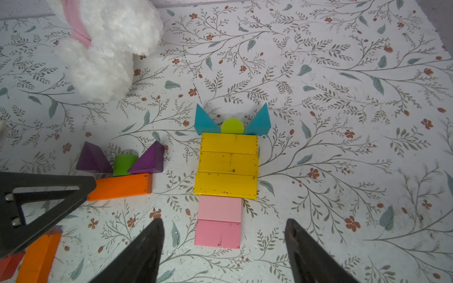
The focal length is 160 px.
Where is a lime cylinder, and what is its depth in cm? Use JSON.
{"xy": [232, 126], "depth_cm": 24.3}
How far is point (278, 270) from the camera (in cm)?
20.6
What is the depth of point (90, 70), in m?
0.229
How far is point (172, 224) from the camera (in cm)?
23.0
